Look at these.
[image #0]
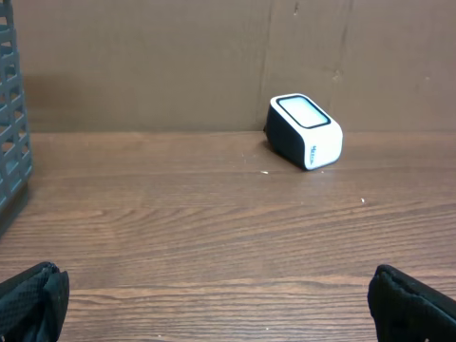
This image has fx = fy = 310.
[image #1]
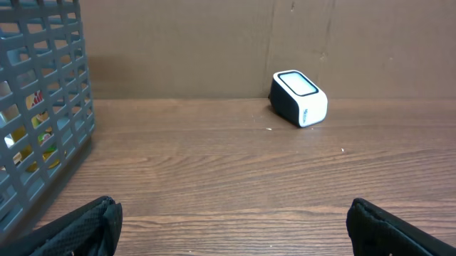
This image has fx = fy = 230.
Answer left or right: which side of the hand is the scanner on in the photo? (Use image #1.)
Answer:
right
